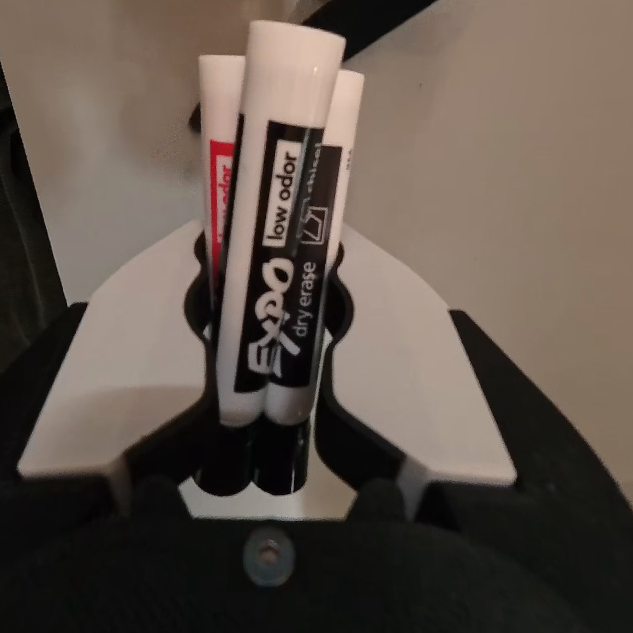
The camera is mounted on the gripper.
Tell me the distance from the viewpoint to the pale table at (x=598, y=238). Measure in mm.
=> 208
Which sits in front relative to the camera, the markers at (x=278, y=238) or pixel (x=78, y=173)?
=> markers at (x=278, y=238)
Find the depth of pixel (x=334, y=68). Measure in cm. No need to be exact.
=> 8
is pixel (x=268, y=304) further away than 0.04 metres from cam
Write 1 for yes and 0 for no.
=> 1
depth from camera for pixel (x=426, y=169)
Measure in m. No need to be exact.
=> 0.19
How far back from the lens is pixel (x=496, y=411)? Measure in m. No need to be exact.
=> 0.08
